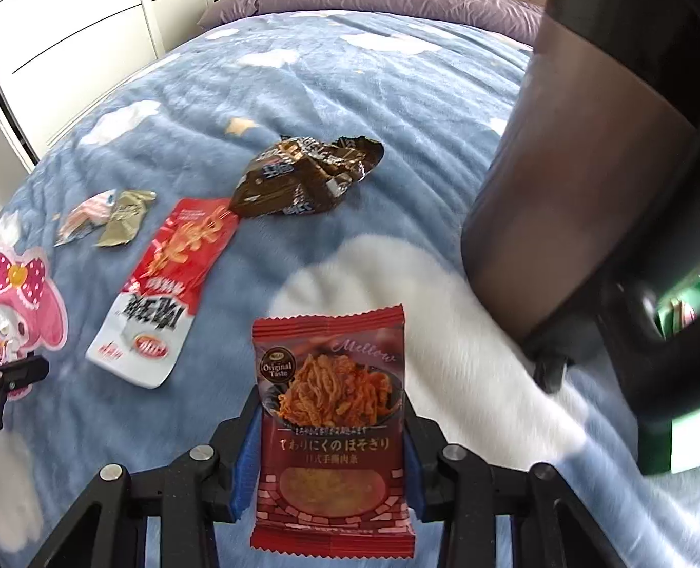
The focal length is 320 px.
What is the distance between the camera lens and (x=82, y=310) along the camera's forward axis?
0.166 m

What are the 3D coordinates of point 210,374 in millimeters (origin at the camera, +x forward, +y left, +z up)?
(146, 72, -46)

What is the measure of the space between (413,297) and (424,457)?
99mm

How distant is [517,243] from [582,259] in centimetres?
3.9

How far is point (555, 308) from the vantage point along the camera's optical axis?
0.435 feet

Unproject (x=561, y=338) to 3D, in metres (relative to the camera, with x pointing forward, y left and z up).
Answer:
(0.135, -0.109, -0.025)

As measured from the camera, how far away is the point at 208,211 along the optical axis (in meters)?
0.206

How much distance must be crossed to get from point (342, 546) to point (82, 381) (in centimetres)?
18.4

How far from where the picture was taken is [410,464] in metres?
0.078

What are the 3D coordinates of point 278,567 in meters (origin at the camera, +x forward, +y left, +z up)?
(0.097, 0.030, -0.127)

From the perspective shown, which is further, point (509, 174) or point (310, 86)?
point (310, 86)

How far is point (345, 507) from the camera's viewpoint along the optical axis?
0.260ft

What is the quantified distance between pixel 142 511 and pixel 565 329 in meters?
0.184

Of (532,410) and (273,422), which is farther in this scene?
(532,410)

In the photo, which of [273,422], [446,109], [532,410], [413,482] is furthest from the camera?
[446,109]

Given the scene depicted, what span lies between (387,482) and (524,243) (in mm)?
124

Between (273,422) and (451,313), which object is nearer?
(273,422)

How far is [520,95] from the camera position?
123mm

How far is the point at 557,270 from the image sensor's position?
0.124m

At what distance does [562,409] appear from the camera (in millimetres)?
132

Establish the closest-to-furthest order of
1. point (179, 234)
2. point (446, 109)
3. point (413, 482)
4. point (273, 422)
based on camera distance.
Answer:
point (413, 482), point (273, 422), point (179, 234), point (446, 109)

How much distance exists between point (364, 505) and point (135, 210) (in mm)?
246

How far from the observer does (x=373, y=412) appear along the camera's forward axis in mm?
91
